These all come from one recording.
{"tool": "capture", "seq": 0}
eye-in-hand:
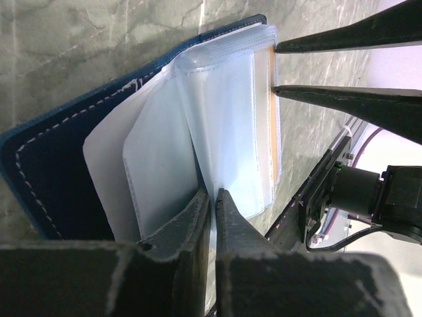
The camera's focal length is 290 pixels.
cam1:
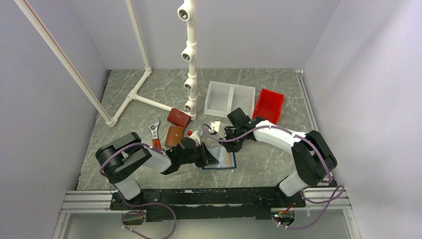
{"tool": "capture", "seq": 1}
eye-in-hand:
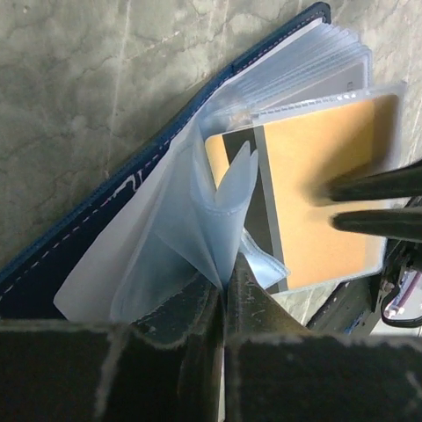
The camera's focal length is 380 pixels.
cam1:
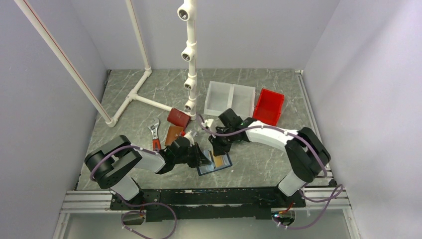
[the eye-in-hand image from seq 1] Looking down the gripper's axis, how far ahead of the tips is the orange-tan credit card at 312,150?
Around 0.013 meters to go.
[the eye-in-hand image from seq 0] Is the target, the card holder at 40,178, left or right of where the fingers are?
It's left for the card holder at 40,178.
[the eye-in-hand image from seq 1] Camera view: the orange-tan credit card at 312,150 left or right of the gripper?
right
